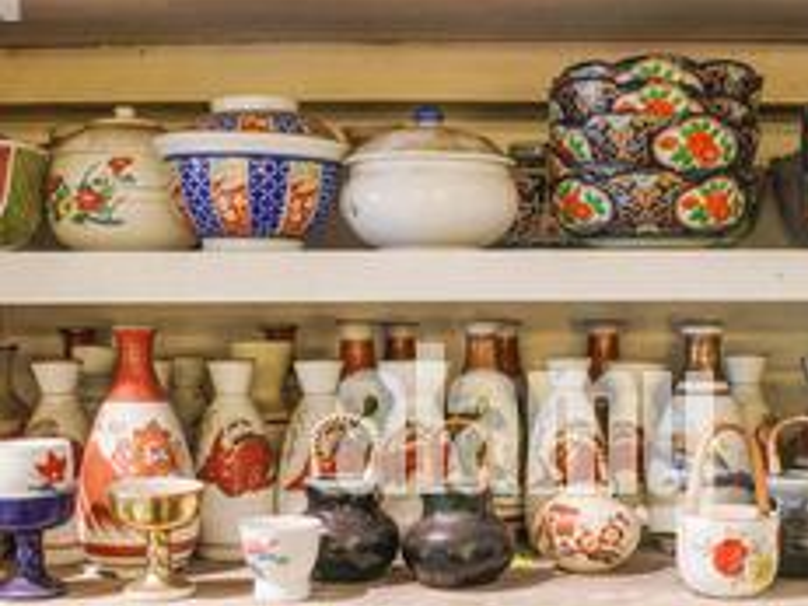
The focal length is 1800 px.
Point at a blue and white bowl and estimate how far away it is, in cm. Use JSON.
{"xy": [253, 183], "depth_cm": 121.7}
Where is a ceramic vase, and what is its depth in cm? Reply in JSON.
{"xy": [131, 457], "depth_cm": 128.2}
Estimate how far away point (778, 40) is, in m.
1.406
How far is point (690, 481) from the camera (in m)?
1.287
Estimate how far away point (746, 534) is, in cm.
121.7
